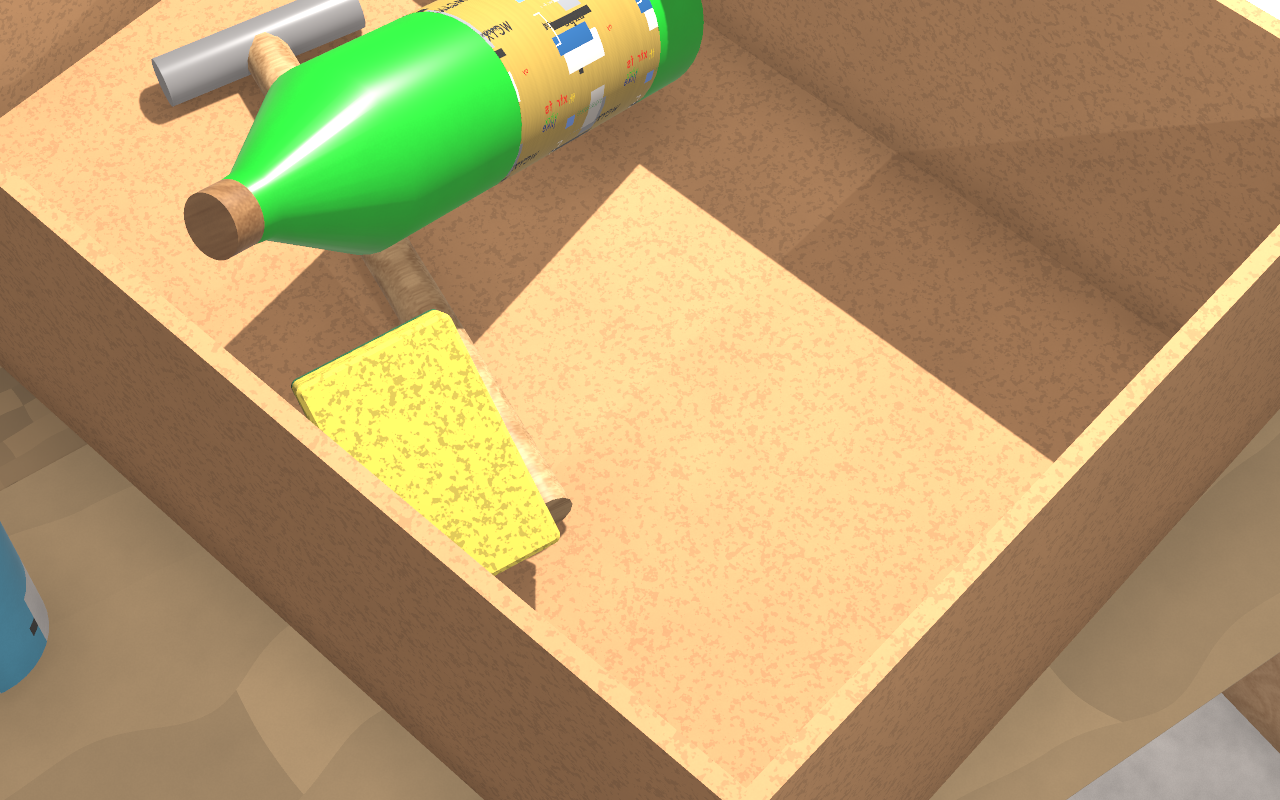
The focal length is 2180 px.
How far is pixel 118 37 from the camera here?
1163mm

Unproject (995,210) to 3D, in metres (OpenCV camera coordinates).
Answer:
(0.178, -0.095, 1.088)

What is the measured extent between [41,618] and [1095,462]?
0.471 metres

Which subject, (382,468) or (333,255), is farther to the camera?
(333,255)

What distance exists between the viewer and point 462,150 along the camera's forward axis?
3.124ft

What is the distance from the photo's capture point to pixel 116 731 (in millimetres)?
953

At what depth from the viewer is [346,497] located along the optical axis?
77.9 centimetres

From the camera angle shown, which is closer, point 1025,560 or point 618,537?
point 1025,560

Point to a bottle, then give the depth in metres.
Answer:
(434,116), 0.937 metres

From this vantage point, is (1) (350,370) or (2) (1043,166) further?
(2) (1043,166)

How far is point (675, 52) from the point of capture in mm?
1082

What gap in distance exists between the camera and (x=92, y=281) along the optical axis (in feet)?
2.729

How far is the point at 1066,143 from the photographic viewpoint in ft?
3.320

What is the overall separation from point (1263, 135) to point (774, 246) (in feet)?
0.860

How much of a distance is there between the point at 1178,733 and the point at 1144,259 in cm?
92.9

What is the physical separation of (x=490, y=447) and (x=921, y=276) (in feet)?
0.851

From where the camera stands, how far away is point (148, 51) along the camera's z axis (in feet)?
3.798

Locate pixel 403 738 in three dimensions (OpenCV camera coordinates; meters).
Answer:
(-0.103, 0.148, 0.950)
